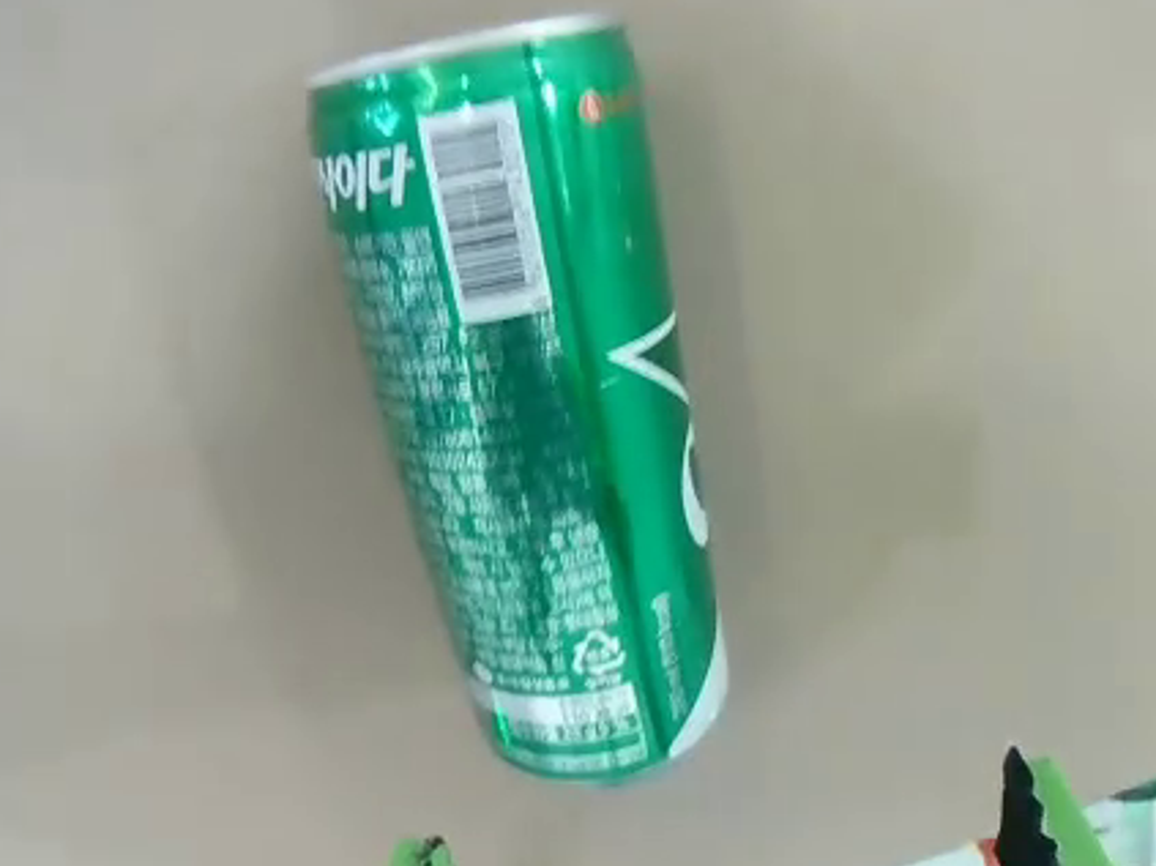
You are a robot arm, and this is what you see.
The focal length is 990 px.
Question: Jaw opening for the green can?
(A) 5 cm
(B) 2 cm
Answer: (A) 5 cm

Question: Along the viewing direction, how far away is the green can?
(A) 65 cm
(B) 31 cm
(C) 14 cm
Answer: (C) 14 cm

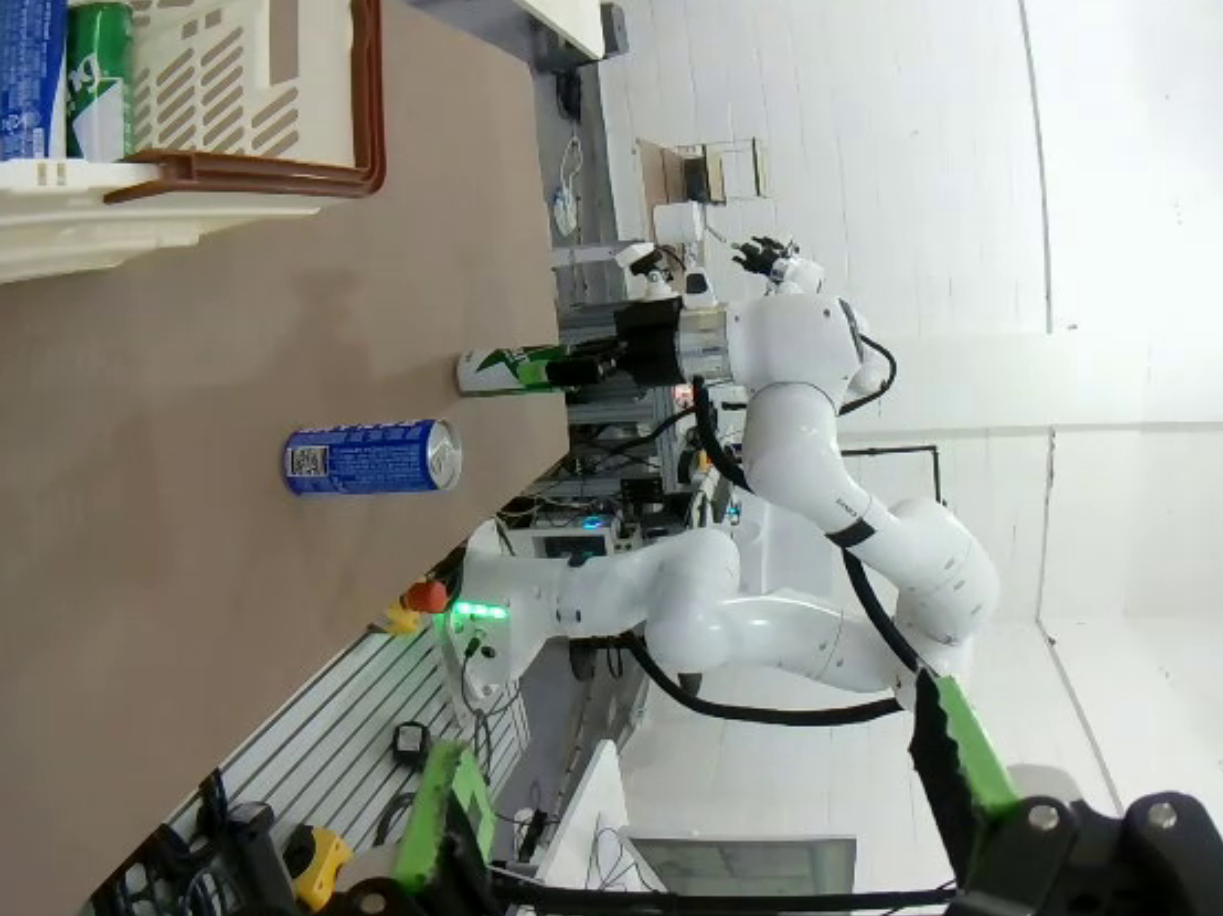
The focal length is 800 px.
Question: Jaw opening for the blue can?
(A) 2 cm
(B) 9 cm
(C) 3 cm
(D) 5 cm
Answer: (D) 5 cm

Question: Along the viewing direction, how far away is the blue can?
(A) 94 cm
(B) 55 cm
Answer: (B) 55 cm

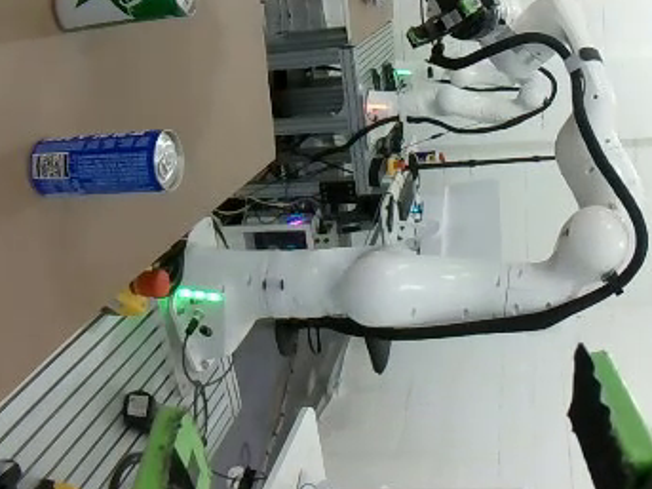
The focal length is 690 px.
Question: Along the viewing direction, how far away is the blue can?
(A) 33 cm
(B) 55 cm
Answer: (B) 55 cm

